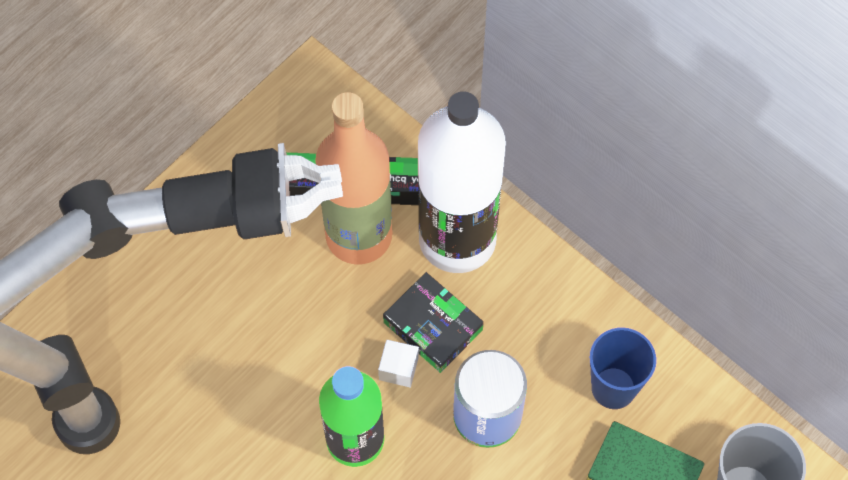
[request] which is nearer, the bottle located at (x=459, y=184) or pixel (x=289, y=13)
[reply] Pretty sure it's the bottle located at (x=459, y=184).
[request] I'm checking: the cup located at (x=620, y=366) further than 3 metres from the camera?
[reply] No.
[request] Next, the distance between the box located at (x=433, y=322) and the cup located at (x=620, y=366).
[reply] About 0.21 metres.
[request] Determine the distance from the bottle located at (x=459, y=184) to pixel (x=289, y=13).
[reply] It's about 1.39 metres.
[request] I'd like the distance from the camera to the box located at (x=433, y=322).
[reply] 1.81 metres, roughly.
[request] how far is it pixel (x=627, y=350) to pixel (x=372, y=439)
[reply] It's about 0.29 metres.
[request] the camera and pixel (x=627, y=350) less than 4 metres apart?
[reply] Yes.
